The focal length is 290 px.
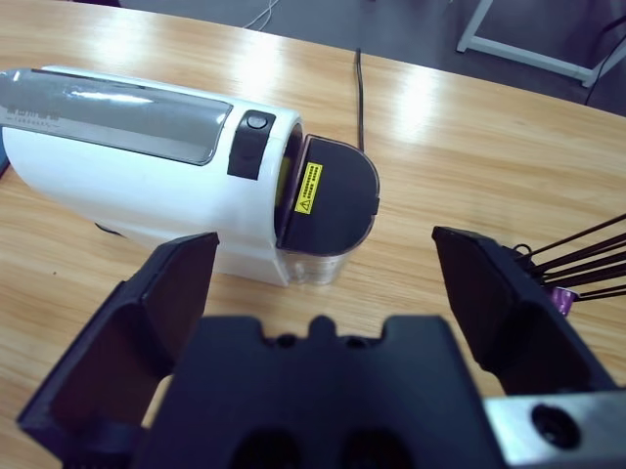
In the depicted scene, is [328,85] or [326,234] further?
[328,85]

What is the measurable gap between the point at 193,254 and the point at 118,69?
548mm

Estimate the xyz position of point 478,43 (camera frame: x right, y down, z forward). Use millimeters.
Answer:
(814, -1062, 1482)

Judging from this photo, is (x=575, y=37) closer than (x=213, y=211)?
No

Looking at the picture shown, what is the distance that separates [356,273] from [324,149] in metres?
0.192

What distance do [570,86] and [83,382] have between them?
218.7 centimetres

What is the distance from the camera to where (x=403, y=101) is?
0.476 meters

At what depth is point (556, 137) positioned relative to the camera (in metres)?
0.473

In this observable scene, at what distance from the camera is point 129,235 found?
29.6 centimetres

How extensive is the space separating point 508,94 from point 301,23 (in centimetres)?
145.2

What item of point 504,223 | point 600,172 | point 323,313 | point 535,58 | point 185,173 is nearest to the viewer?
point 185,173

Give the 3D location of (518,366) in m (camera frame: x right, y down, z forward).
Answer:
(0.052, 0.032, 0.076)

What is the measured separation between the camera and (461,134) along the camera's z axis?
0.464 meters

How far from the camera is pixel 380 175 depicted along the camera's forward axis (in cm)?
43.4

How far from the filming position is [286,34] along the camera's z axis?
150.6 centimetres

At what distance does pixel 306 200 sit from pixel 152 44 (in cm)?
48.1

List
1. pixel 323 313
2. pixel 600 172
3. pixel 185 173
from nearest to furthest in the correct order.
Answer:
pixel 185 173, pixel 323 313, pixel 600 172

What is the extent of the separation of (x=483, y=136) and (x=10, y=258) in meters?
0.705

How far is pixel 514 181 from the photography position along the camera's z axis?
17.49 inches

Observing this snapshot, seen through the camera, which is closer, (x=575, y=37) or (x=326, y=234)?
(x=326, y=234)

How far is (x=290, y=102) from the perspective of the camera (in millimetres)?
462

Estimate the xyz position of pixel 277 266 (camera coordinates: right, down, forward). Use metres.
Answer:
(-0.040, 0.016, 0.266)

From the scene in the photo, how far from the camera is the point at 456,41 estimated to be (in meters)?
1.542
